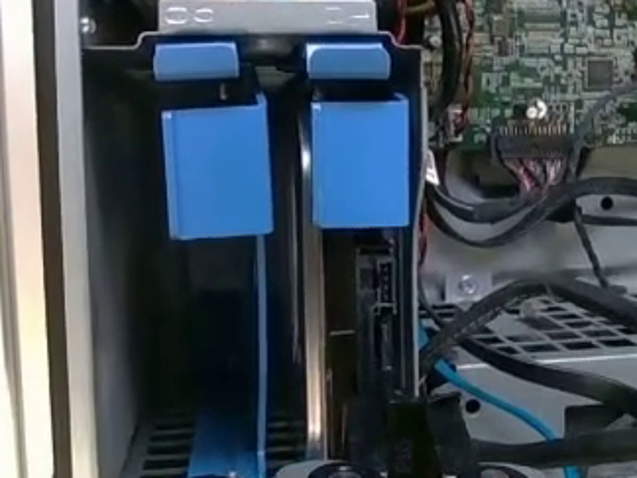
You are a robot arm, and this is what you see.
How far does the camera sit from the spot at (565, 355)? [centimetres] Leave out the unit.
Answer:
24.0
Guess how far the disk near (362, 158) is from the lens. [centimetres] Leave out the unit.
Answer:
16.0
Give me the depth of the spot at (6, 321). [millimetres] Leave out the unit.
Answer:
308
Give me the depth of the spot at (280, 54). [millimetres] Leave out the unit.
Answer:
162
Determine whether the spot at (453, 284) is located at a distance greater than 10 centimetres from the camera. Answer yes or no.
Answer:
Yes
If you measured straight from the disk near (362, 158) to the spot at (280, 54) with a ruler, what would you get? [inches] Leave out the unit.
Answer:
1.1
